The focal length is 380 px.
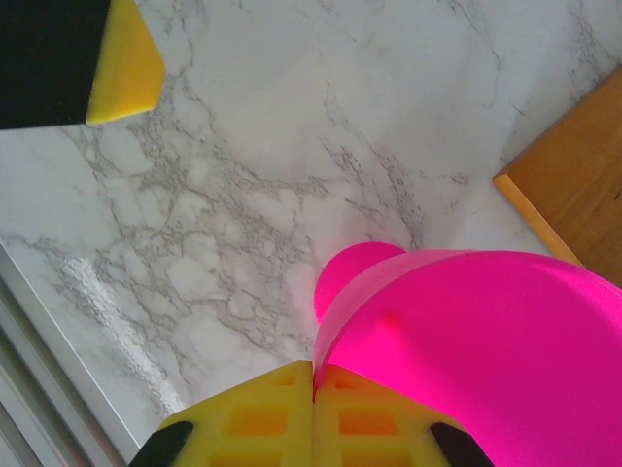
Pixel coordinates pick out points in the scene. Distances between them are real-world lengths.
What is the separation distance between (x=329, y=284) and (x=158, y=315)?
11.1cm

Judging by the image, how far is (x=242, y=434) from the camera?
0.226 feet

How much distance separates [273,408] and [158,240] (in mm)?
200

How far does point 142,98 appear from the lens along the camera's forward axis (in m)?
0.118

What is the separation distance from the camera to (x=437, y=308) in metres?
0.131

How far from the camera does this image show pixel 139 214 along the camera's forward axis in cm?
24.7

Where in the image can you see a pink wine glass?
(466, 341)

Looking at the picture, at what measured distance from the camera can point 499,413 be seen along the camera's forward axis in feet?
0.424

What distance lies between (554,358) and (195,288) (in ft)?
0.646

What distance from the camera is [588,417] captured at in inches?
4.59

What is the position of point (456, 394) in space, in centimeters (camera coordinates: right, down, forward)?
(5.1, 5.6, 13.4)

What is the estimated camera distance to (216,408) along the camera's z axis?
69 mm

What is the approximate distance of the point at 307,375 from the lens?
8.3 centimetres

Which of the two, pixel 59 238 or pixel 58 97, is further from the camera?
pixel 59 238

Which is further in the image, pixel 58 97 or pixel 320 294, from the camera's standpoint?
pixel 320 294

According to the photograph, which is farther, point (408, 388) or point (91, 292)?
point (91, 292)

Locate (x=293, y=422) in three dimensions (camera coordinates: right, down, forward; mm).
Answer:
(-3, 32, 65)

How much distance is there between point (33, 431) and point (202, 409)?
235mm
